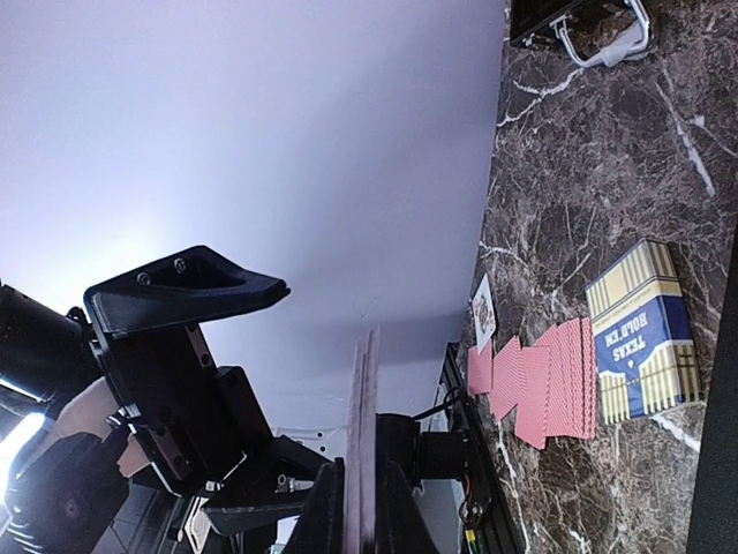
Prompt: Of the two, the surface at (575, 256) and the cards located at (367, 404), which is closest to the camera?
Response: The cards located at (367, 404) is nearer.

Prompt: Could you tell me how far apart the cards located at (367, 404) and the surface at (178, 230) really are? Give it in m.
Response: Approximately 0.585 m.

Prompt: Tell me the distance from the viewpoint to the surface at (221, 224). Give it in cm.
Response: I'd estimate 58.8 cm.

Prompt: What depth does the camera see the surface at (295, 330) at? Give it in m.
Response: Estimated at 0.668 m.

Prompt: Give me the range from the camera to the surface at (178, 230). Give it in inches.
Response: Roughly 23.5 in from the viewpoint.

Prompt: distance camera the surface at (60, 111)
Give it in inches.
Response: Its depth is about 19.8 in.

